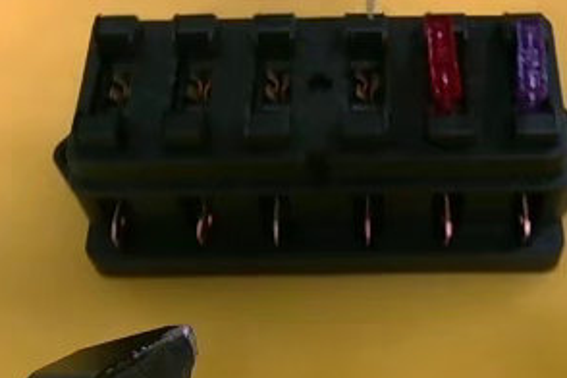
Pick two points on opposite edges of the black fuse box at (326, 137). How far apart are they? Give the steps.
Physical span ≈ 4.7 cm
Opposite edges: (325, 19), (329, 270)
Span in pixels = sqrt((329 - 325)^2 + (270 - 19)^2) = 251 px
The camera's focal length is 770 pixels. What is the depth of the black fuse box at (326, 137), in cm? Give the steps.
Distance = focal length * physical span / span in pixels = 770 * 4.7 / 251 = 14.4 cm
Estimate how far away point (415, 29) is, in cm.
14.4
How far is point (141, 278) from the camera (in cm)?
15.4
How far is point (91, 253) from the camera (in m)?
0.147
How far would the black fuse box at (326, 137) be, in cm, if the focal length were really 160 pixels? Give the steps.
Distance = focal length * physical span / span in pixels = 160 * 4.7 / 251 = 3.0 cm
